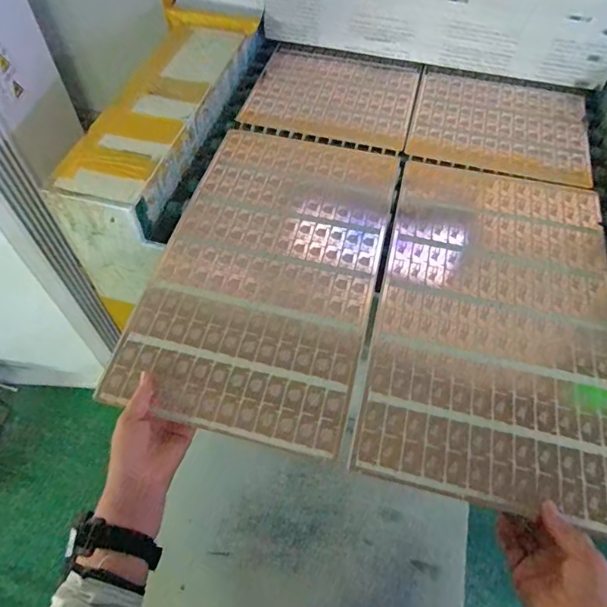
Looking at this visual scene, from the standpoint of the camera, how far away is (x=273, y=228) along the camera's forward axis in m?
0.70

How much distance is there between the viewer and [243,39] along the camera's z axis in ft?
3.02

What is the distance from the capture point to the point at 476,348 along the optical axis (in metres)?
0.61

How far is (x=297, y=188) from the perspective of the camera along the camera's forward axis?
748 mm

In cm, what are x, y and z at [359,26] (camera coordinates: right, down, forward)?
(11.5, -57.0, 95.2)

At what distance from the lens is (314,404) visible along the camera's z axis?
559 millimetres

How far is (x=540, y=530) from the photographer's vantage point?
49.0 cm

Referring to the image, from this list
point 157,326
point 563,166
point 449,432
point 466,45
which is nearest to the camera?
point 449,432

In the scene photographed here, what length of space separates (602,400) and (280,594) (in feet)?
2.17

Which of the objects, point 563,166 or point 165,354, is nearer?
point 165,354

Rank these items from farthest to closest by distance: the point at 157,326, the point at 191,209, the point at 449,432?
the point at 191,209, the point at 157,326, the point at 449,432

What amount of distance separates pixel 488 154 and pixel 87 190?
66.7cm

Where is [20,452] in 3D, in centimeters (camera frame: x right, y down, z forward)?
(-92.5, 48.9, 150.1)

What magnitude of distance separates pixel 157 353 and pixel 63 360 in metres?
1.44

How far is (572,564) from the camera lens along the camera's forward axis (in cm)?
44.1

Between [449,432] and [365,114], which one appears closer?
[449,432]

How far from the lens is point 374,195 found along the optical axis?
2.456 feet

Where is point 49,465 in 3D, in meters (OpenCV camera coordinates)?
(-0.836, 0.534, 1.512)

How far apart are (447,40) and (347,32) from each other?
0.20m

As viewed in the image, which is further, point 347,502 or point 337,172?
point 347,502

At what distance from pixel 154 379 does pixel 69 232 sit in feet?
1.03

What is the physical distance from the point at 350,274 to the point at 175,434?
31.6cm

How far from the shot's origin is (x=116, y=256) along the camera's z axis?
74.4cm
